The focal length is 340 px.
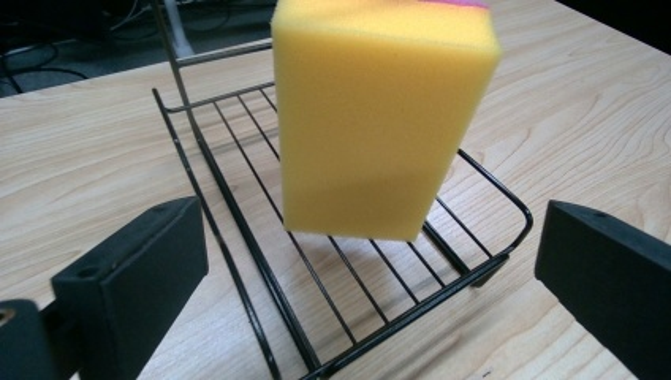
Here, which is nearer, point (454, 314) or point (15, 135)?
point (454, 314)

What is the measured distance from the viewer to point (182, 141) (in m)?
0.262

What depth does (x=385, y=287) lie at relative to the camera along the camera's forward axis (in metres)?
0.202

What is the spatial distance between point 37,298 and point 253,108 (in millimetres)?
191

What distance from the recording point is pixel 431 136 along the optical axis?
0.123 m

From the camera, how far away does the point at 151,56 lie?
4.708ft

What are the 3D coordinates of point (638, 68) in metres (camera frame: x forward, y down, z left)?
(0.387, -0.138, -0.343)

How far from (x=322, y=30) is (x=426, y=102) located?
0.132ft

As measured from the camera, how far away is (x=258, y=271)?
0.202 meters

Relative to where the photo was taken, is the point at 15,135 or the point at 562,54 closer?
the point at 15,135

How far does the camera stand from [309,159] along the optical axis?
13.5cm

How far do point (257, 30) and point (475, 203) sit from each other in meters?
1.735

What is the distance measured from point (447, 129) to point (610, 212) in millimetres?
212

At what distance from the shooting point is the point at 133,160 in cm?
24.6

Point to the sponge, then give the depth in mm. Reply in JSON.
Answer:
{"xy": [380, 119], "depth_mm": 119}

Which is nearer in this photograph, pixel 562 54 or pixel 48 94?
pixel 48 94

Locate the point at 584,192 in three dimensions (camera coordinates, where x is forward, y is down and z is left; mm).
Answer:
(262, 1, -191)

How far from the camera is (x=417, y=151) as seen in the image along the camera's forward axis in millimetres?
129
